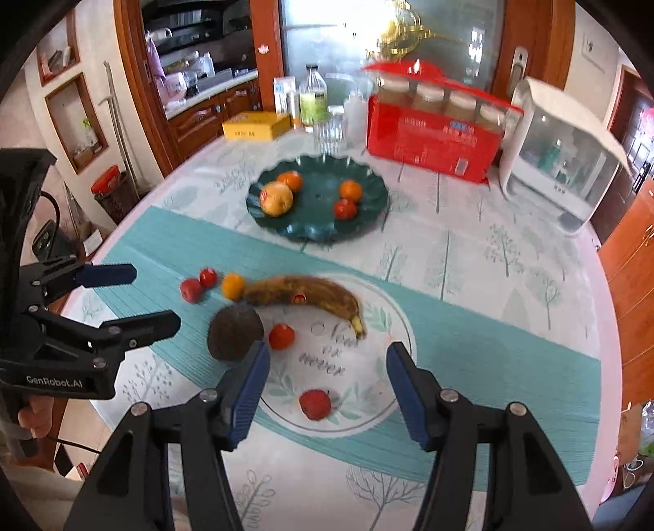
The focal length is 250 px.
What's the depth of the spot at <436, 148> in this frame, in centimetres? The distance from the camera to the spot at <436, 148> is 43.1 centimetres.
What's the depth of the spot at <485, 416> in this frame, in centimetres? The camera sees the spot at <485, 416> at a depth of 6.6 centimetres.
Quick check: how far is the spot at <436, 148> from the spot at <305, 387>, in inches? Going straight from the spot at <436, 148> to the spot at <305, 387> covers 19.6 inches.
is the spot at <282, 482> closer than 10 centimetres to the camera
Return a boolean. false
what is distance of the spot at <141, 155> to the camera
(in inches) Seen from the camera, the spot at <141, 155> lies at a depth of 42.0 inches.
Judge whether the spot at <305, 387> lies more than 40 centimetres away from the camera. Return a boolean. false
